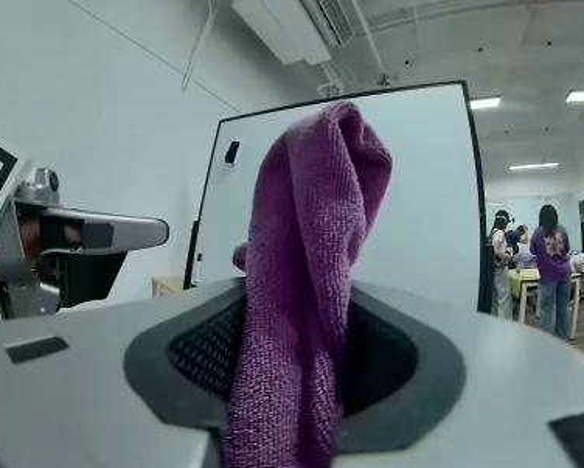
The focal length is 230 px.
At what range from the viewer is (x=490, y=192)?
184.62 inches

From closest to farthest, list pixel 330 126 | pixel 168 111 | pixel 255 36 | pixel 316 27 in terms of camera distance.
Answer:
1. pixel 330 126
2. pixel 168 111
3. pixel 316 27
4. pixel 255 36

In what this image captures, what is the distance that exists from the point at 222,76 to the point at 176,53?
1.485 feet

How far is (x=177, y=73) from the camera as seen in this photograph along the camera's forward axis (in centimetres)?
128.1

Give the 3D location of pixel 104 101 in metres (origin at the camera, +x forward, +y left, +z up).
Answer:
(0.970, 1.069, 0.661)

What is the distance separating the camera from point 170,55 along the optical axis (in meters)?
1.19

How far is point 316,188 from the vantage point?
8.0 centimetres

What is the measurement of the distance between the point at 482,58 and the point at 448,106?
306.2cm

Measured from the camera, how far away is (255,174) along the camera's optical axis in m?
1.01

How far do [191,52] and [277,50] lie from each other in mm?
872

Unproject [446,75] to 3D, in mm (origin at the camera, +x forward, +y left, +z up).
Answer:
(2530, -2335, 2204)

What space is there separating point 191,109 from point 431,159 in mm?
1557

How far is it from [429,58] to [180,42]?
3.07m

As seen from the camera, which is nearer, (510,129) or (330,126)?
(330,126)

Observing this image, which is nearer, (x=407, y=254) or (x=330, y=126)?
(x=330, y=126)

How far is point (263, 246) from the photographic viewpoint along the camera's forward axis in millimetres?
96

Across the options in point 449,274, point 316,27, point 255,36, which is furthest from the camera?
point 255,36

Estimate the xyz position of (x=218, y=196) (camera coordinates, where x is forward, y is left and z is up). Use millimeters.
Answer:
(1117, 362, 172)

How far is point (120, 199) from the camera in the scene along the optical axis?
1.19m

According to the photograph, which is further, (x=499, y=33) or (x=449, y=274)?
(x=499, y=33)

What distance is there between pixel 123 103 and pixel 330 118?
155.9 cm

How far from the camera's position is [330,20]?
4.559ft

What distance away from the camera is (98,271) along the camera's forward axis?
7.27 inches
